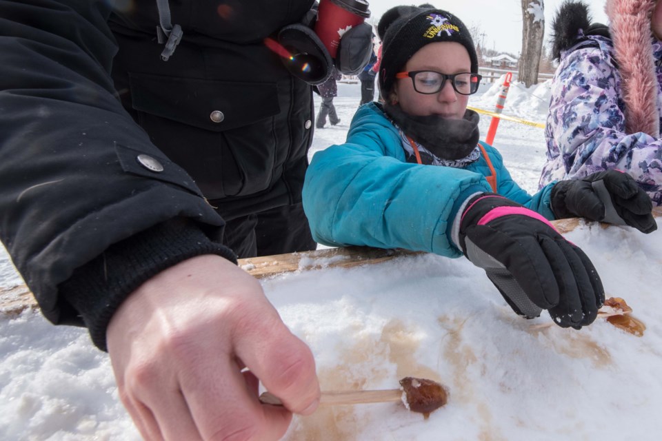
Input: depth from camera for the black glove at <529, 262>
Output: 0.390 m.
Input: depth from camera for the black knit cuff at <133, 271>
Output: 0.260 m.
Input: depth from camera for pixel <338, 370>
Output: 0.405 m.
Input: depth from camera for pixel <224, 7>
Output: 0.558 m.
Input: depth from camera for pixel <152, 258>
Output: 0.263 m.
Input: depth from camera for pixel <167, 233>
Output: 0.279 m.
